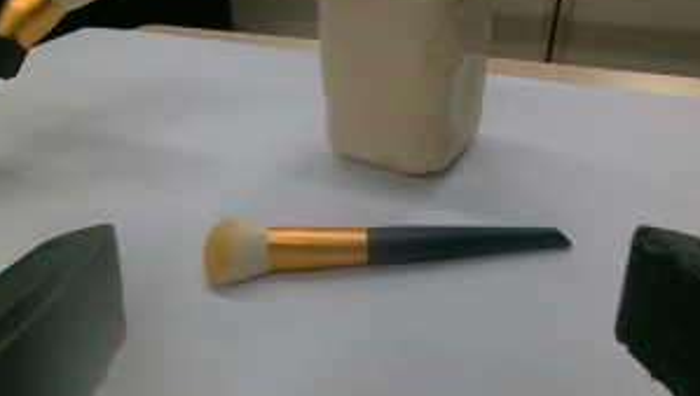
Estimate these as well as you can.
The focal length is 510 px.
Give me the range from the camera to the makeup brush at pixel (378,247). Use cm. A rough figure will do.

24 centimetres.

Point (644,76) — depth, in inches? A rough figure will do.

19 inches.

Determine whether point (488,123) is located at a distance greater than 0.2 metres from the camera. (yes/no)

Yes.

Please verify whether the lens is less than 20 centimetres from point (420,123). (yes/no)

No.

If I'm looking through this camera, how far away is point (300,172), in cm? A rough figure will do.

32 centimetres.

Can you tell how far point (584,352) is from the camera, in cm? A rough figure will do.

20 centimetres.

